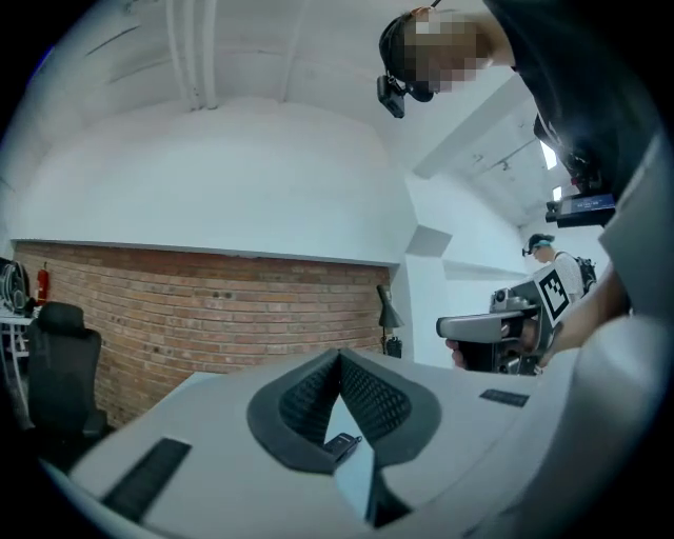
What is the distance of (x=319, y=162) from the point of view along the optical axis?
1.039m

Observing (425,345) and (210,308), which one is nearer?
(210,308)

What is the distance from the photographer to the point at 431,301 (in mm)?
1027

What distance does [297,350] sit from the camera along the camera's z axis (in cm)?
84.2

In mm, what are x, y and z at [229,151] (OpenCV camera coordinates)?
(-732, -811, 819)

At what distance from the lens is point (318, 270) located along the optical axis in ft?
3.268

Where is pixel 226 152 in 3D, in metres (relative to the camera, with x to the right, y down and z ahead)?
(-0.742, -0.799, 0.813)

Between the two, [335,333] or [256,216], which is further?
[335,333]

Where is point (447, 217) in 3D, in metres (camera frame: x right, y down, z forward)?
(0.887, -0.417, 1.095)

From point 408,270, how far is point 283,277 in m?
0.798

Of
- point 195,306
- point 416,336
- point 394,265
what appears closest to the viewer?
point 195,306

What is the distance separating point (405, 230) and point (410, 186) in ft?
1.082

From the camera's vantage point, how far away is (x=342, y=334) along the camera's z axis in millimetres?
954

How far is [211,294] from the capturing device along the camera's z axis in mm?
751

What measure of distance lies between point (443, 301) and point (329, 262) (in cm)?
91.8

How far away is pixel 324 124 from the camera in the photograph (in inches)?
47.52

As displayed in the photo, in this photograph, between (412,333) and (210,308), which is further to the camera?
(412,333)

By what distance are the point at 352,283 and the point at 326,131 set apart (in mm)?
1376

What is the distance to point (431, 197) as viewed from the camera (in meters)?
1.078

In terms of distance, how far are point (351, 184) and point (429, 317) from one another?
109.4 centimetres

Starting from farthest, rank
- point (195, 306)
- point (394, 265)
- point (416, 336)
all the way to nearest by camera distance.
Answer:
point (394, 265) > point (416, 336) > point (195, 306)

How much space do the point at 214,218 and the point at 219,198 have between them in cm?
13.3

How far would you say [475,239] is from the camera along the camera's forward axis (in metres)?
1.662
